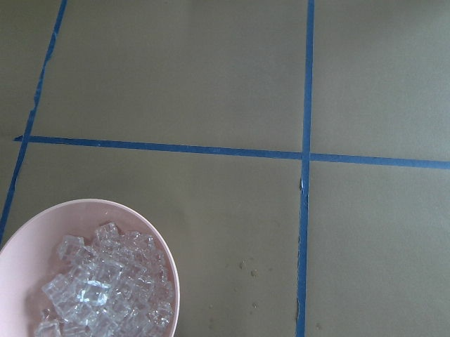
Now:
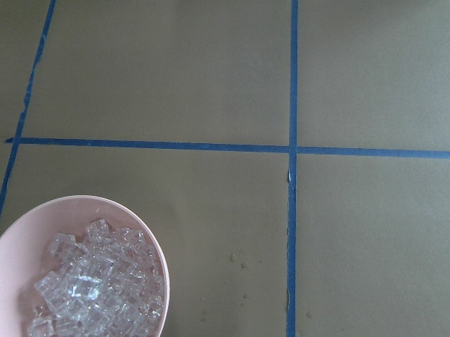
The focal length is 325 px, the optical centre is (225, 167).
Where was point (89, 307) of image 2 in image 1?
[97, 312]
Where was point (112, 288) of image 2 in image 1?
[121, 293]
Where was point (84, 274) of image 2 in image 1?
[93, 279]
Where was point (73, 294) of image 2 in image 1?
[82, 299]
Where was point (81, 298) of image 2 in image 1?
[90, 303]
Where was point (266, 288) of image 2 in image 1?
[275, 297]
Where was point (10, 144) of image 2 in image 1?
[19, 143]
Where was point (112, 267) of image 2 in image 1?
[121, 272]
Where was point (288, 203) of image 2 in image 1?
[300, 211]
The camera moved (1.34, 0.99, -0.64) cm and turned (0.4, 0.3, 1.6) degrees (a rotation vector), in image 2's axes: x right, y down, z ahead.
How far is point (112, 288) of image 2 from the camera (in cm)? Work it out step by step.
In image 1: (121, 293)
Lens distortion: small
Without the rotation = (121, 293) rotated by (-0.4, -0.3, -1.6) degrees = (122, 299)
Parallax in y = 299 - 288 = 11 px
Pixels from centre = 299 - 167 = 132 px
Depth = (focal length × move down - pixels from centre × move ahead) / parallax = (325 × 0.99 - 132 × (-0.64)) / 11 = (321.75 - (-84.48)) / 11 = 406.23 / 11 = 36.9 cm
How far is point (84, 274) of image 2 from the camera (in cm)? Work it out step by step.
In image 1: (93, 279)
Lens distortion: small
Without the rotation = (93, 279) rotated by (-0.4, -0.3, -1.6) degrees = (94, 285)
Parallax in y = 285 - 274 = 11 px
Pixels from centre = 285 - 167 = 118 px
Depth = (focal length × move down - pixels from centre × move ahead) / parallax = (325 × 0.99 - 118 × (-0.64)) / 11 = (321.75 - (-75.52)) / 11 = 397.27 / 11 = 36.1 cm
